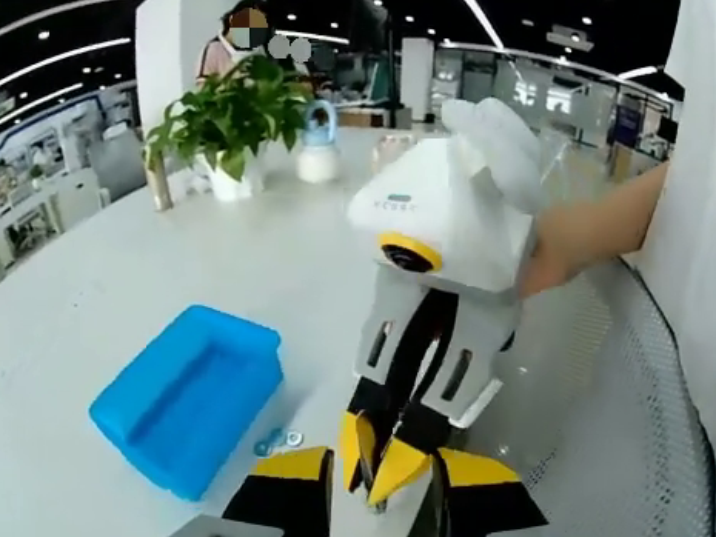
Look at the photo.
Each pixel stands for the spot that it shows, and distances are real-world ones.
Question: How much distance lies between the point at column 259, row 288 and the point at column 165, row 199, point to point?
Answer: About 53.1 cm.

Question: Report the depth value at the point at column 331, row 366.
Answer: The camera is 31.5 cm from the point at column 331, row 366.

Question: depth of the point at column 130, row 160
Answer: Maybe 197.6 cm.

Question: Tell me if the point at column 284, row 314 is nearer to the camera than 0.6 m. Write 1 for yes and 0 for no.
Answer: 1

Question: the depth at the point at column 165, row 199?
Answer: 73.9 cm or so.

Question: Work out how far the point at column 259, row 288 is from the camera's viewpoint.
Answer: Estimated at 43.1 cm.

